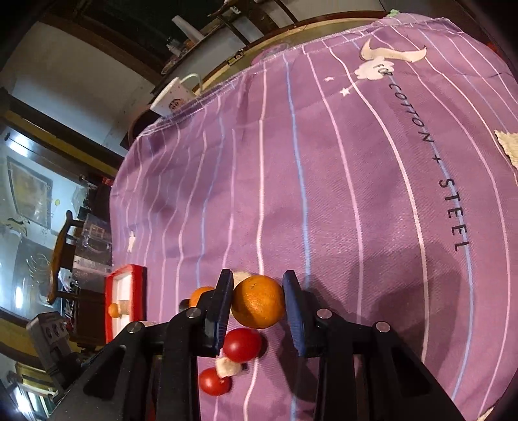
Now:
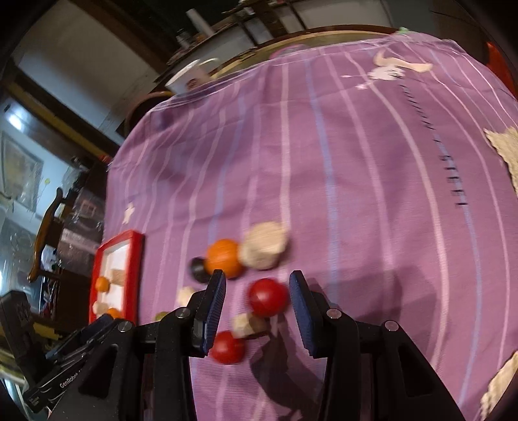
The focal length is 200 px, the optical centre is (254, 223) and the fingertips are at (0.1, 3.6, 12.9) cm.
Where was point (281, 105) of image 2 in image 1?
[259, 124]
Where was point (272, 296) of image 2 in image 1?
[248, 344]
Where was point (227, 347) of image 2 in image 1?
[212, 384]
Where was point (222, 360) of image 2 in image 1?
[210, 393]
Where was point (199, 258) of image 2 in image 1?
[189, 300]
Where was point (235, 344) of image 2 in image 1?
[221, 381]
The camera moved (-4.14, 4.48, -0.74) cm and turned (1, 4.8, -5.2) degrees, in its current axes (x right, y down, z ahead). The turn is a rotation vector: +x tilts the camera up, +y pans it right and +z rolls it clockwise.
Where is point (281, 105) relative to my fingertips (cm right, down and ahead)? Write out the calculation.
In image 1: (259, 124)
Lens distortion: too large to triangulate
Depth by eye ≈ 24.4 cm
Right of the camera ≈ 3.7 cm
Down from the camera ≈ -16.7 cm
Offset = (right, down, depth) - fingertips = (3.7, -16.7, 24.4) - (0.1, 3.6, 12.9) = (3.6, -20.3, 11.5) cm
Between the fingers? no
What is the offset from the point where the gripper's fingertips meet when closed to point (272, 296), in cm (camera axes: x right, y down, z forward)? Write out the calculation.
In image 1: (248, 344)
Lens distortion: too large to triangulate
Depth by eye ≈ 13.6 cm
Right of the camera ≈ 1.3 cm
Down from the camera ≈ 5.2 cm
Offset = (right, down, depth) - fingertips = (1.3, 5.2, 13.6) - (0.1, 3.6, 12.9) = (1.2, 1.6, 0.7) cm
Between the fingers? maybe
